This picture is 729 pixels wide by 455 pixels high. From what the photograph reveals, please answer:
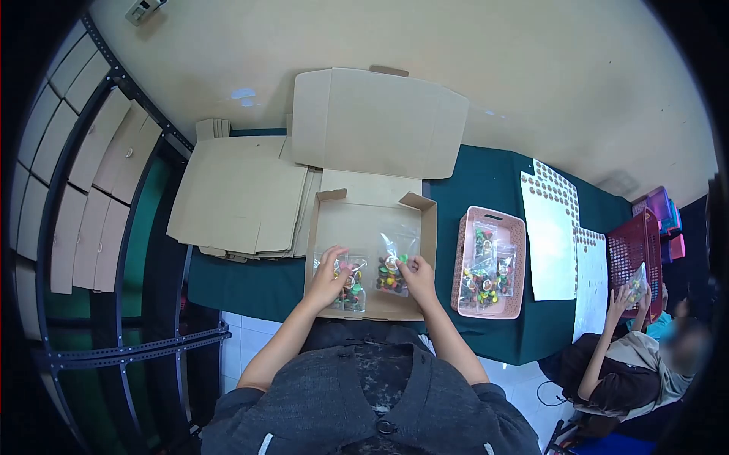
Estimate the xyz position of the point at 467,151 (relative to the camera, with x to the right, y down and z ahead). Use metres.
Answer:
(0.377, -0.303, 0.796)

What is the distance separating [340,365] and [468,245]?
0.552m

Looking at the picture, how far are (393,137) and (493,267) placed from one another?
491 mm

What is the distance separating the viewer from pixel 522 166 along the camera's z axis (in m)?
0.756

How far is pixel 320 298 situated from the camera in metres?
0.415

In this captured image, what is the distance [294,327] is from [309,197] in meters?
0.393

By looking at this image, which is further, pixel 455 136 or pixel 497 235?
pixel 497 235

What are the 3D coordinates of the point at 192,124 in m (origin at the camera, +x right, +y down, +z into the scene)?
(-0.672, -0.410, 0.630)

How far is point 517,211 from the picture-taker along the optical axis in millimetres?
703

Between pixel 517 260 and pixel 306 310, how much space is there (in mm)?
646

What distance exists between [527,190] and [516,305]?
1.405 ft

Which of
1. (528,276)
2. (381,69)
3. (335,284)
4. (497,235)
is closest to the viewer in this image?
(335,284)

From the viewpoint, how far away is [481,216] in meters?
0.679

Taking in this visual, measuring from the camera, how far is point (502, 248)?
0.672m

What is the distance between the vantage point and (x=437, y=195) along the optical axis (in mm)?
733

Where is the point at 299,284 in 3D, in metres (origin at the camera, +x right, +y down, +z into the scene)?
(-0.193, 0.148, 0.620)

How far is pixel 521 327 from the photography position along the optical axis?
58.6 cm

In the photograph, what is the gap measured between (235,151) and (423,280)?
0.688m

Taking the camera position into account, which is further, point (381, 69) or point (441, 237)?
point (441, 237)

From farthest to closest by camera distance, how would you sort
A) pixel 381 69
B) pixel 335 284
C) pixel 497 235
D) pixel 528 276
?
pixel 497 235 > pixel 528 276 > pixel 381 69 > pixel 335 284

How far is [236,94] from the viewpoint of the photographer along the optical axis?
572 mm

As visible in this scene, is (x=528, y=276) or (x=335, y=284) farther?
(x=528, y=276)

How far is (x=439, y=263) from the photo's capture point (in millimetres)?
688
